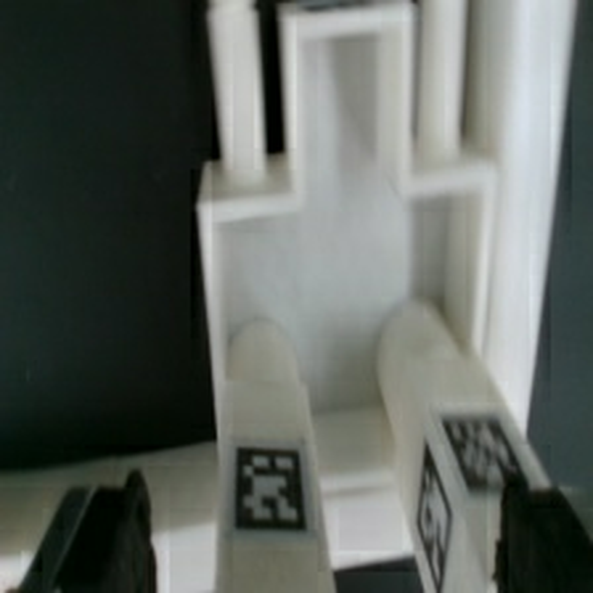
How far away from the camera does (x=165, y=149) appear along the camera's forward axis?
0.156 m

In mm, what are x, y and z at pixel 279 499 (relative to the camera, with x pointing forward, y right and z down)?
(124, -6, 35)

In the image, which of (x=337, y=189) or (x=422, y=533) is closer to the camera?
(x=422, y=533)

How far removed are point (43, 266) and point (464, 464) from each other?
0.514 feet

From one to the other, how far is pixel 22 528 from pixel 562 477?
9.97 inches

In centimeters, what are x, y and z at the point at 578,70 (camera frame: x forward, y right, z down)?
(16.7, 11.1, -5.0)

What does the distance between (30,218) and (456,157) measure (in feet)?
0.517

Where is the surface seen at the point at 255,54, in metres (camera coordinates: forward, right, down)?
(0.139, -0.015, -0.044)

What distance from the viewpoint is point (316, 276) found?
0.177m

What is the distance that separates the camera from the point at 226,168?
5.75 inches

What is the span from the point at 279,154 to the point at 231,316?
0.146ft

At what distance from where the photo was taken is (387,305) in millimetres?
184

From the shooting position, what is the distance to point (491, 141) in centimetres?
15.2

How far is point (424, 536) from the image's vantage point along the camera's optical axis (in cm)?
14.4

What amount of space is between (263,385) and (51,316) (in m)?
0.087

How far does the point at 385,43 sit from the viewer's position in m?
0.151

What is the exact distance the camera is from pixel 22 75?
14.5cm

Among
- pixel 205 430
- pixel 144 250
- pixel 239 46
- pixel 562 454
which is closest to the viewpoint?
pixel 239 46

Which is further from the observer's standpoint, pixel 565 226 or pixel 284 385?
pixel 565 226

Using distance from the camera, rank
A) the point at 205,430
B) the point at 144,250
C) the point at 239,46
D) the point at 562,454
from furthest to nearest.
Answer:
the point at 562,454 → the point at 205,430 → the point at 144,250 → the point at 239,46

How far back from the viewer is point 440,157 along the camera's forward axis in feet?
0.496

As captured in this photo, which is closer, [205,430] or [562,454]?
[205,430]

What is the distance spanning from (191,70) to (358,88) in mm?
62
